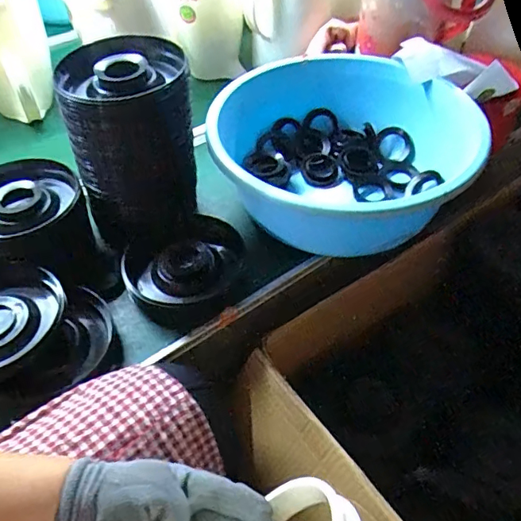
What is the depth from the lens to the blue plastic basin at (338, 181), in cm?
73.8
